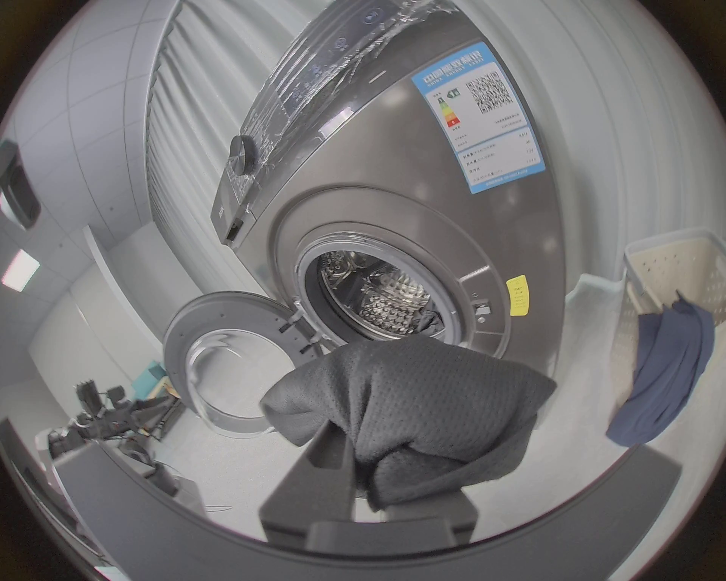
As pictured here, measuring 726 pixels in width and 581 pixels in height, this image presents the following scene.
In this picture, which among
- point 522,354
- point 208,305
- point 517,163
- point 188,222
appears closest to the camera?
point 517,163

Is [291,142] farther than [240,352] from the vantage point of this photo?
No

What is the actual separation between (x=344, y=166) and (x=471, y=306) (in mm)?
220

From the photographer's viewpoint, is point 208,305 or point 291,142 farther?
point 208,305

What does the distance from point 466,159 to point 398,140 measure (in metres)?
0.060

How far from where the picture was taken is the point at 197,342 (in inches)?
14.77

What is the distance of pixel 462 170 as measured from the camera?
138mm

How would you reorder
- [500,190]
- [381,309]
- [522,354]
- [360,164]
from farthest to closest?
[381,309] > [522,354] > [360,164] > [500,190]

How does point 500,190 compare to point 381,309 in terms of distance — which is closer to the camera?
point 500,190

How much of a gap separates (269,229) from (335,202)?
0.151 metres

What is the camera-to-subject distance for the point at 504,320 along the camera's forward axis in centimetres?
21.0

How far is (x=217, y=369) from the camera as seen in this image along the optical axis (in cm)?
40.7

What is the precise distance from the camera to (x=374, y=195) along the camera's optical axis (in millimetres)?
197

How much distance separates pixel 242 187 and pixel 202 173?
140.5 centimetres

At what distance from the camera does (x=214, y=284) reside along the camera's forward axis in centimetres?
227.6

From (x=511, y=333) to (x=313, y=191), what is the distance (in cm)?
31.0

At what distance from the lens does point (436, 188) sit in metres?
0.159

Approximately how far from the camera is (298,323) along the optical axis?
455 millimetres

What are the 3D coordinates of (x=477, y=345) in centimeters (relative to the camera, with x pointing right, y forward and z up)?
(17.2, 26.6, -8.3)

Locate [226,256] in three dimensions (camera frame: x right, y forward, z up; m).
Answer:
(-1.275, 1.585, 0.319)

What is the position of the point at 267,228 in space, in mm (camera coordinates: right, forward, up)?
(-166, 309, 107)

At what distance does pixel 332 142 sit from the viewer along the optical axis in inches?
6.63

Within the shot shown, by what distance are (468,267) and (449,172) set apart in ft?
0.337
